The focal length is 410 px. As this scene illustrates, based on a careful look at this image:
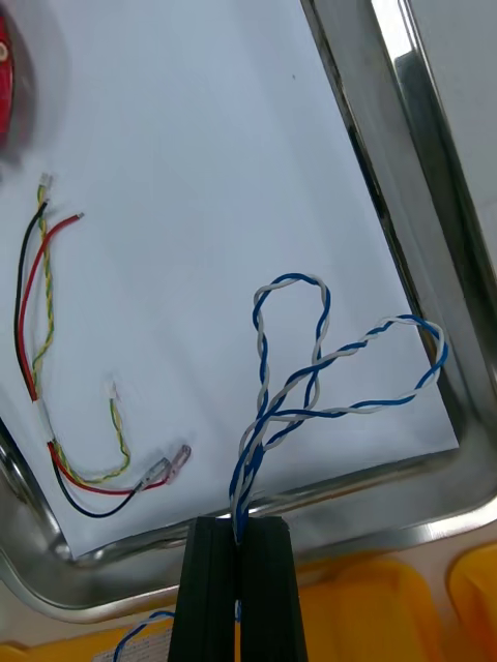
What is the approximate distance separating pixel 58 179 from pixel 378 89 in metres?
0.135

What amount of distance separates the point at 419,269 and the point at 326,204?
1.83 inches

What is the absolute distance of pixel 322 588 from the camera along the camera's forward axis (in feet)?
0.691

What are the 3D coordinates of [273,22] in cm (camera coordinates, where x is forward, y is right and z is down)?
(15.4, 1.3, -11.8)

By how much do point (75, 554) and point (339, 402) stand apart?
0.169 meters

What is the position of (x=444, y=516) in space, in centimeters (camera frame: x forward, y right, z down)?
(16.6, 8.4, 7.6)

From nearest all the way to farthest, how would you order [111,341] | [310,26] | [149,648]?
[310,26], [111,341], [149,648]

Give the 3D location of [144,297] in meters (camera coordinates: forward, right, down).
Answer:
(0.188, -0.044, -0.015)

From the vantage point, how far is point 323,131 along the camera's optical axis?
0.531ft

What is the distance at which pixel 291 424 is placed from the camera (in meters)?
0.194

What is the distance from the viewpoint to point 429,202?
140 millimetres

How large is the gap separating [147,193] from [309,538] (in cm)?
16.8

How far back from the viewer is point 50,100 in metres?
0.171

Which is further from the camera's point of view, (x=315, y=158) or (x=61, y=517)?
(x=61, y=517)

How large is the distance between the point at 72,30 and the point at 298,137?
0.101 metres

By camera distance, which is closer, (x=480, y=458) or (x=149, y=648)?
(x=480, y=458)

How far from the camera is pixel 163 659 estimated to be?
0.701ft

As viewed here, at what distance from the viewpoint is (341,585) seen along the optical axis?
0.207 metres

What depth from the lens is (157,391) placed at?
0.653ft

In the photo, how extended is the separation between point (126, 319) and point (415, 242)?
0.129 metres

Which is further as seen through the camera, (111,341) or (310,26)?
(111,341)

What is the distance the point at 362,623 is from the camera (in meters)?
0.186

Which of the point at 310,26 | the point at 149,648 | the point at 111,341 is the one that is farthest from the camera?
the point at 149,648
